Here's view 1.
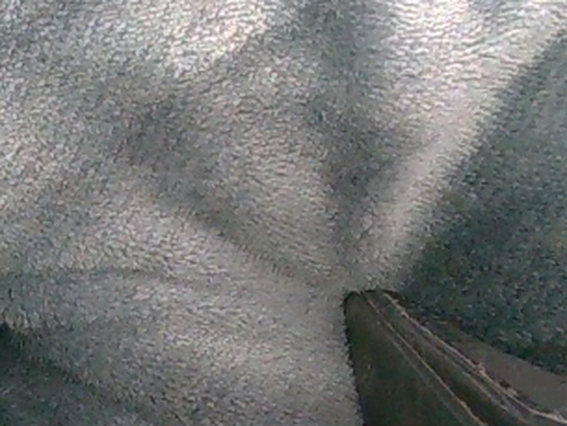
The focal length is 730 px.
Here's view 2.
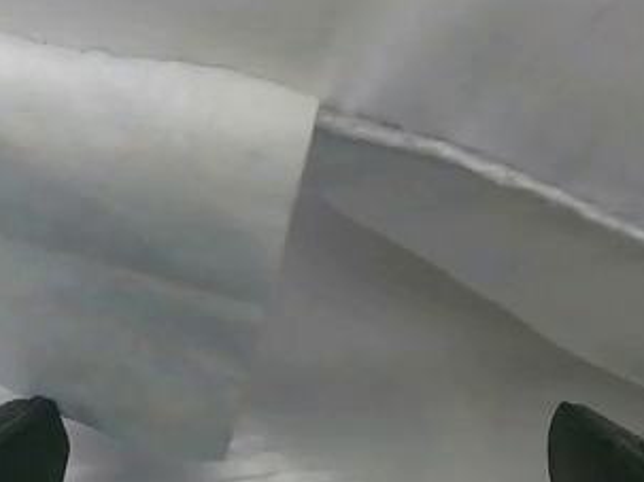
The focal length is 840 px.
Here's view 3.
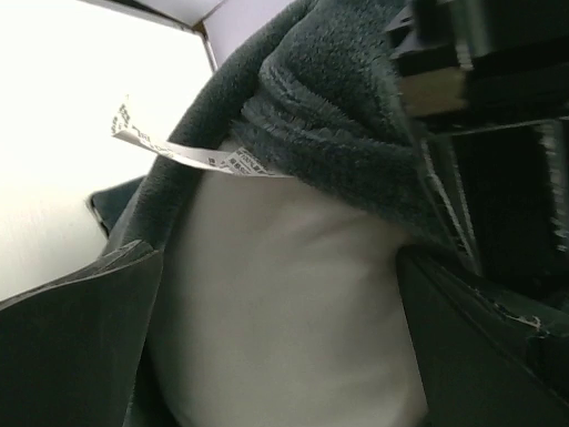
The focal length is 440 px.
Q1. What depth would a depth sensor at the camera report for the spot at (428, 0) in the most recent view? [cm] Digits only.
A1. 7.2

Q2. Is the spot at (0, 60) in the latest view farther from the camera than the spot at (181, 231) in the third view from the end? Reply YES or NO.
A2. YES.

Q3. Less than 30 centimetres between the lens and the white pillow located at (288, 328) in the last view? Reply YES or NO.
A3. YES.

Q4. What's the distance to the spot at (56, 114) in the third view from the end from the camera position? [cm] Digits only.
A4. 13.0

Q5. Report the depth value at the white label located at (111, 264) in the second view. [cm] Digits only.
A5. 12.1

